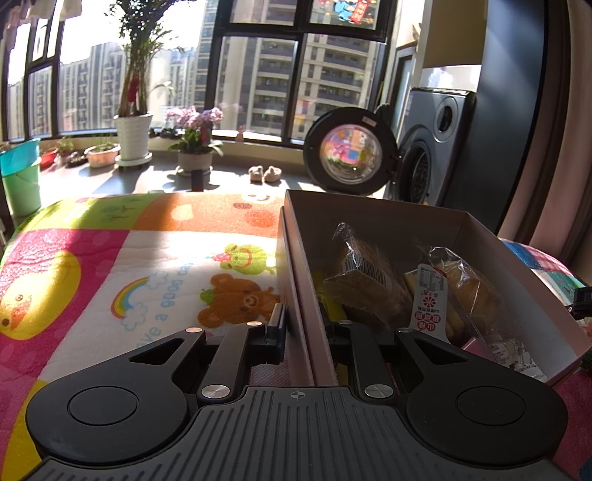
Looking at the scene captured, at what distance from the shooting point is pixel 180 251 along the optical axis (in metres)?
0.247

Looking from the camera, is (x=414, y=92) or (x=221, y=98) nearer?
(x=414, y=92)

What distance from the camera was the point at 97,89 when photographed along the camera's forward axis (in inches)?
74.34

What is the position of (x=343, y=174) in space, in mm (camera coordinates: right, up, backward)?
(252, 381, -1466)

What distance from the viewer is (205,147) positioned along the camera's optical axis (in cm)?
180.8

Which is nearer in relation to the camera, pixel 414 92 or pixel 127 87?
pixel 414 92

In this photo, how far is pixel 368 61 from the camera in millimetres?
1842

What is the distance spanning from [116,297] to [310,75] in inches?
87.94

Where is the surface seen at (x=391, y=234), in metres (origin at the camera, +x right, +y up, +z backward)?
(0.086, 0.009, -0.243)

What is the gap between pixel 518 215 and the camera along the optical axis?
1.861 ft

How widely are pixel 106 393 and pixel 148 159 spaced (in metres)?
2.270

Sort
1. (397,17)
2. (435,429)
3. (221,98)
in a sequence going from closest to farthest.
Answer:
(435,429)
(397,17)
(221,98)

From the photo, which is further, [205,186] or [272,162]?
[272,162]

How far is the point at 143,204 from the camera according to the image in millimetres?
305

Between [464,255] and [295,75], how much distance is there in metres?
2.100

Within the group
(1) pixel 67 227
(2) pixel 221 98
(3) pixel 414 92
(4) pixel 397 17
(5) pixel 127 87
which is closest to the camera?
(1) pixel 67 227

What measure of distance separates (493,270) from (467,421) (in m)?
0.219

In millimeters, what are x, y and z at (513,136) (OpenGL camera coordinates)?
(580, 289, -531)

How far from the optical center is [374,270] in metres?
0.162

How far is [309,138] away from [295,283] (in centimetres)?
136.5

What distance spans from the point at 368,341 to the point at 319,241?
0.154 metres

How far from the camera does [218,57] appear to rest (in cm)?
179.2

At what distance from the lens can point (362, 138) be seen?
1.356 meters
